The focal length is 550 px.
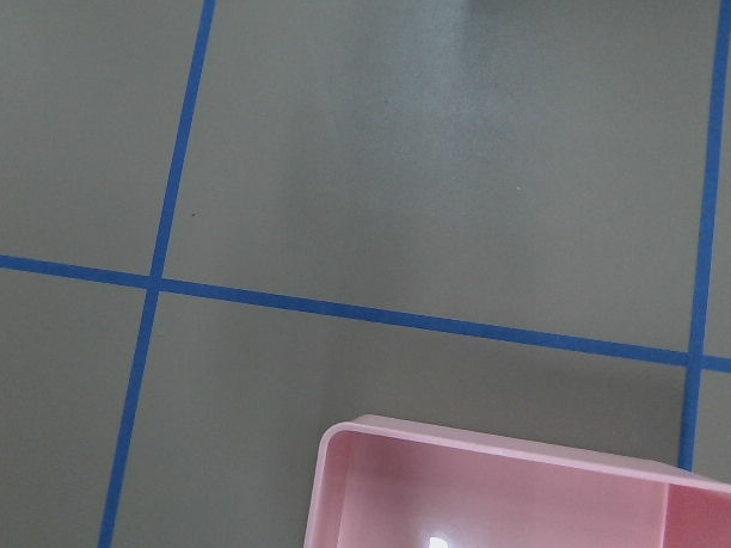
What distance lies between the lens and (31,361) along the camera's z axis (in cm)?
43.1

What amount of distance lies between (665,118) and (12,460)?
0.56m

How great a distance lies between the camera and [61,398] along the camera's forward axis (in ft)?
1.40

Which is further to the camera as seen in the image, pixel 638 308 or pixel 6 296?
pixel 6 296

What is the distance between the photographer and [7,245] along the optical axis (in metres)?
0.44

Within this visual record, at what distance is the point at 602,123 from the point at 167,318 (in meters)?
0.36

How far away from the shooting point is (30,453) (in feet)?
1.39

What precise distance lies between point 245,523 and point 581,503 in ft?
0.79

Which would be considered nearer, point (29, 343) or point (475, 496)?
point (475, 496)

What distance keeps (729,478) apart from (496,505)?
0.537 ft

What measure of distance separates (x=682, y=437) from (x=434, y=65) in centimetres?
33.0

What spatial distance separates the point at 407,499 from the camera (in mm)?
397

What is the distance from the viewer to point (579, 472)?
1.281 ft

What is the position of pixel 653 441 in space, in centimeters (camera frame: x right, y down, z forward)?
(20.5, 11.9, 39.2)

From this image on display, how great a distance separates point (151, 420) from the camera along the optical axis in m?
0.42

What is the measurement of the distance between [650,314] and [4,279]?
497mm

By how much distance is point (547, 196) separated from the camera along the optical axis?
0.41 metres

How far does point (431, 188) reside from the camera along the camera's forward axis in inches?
16.61

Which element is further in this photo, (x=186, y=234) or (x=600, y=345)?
(x=186, y=234)

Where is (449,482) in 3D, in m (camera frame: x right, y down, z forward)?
(0.060, 0.150, 0.396)

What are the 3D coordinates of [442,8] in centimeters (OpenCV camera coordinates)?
(6.1, -21.0, 43.6)
